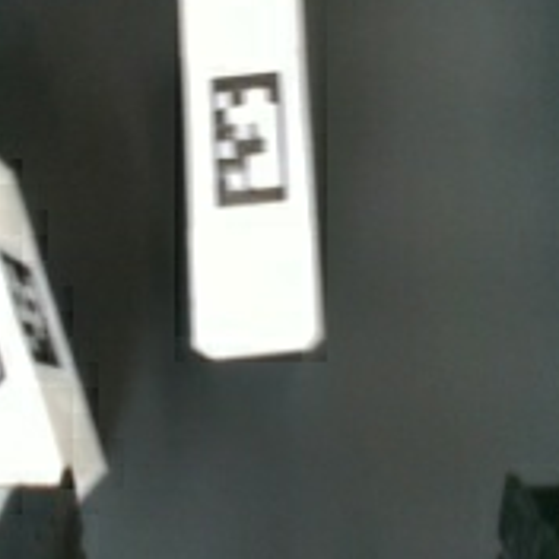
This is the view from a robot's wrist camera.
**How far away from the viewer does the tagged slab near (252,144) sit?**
Roughly 13.0 cm

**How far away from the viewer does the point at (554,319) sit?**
Roughly 15.8 cm

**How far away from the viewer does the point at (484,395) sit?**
Roughly 15.6 cm

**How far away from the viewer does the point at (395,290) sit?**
Roughly 15.8 cm

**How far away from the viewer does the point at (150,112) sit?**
Roughly 16.0 cm

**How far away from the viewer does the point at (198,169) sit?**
Roughly 12.8 cm

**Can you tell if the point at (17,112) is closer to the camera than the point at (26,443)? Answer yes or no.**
No

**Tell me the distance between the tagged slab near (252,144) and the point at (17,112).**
Roughly 8.4 cm

